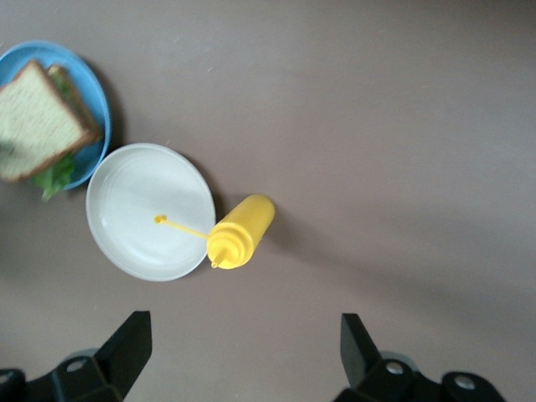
Input: Along the gripper's pointing direction, how far is the fingertip plane from the yellow squeeze bottle?
Output: Close to 14.6 cm.
Input: Looking down the gripper's axis, how far ahead of the tips is the sandwich?
Output: Roughly 27.2 cm ahead of the tips.
Input: the move, not forward, that aims the claw at the yellow squeeze bottle?
Output: I'd say 2.3 cm to the left and 0.7 cm up.
